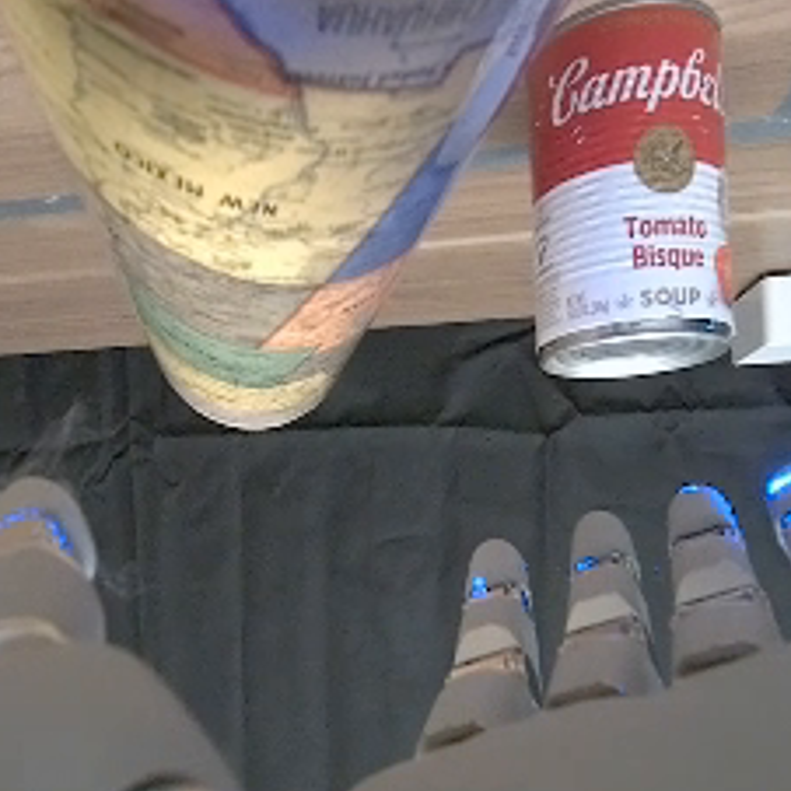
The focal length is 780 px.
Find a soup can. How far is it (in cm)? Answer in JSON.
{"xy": [628, 117], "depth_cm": 24.6}
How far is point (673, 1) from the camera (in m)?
0.245
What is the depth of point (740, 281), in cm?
53.8
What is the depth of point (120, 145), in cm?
12.6
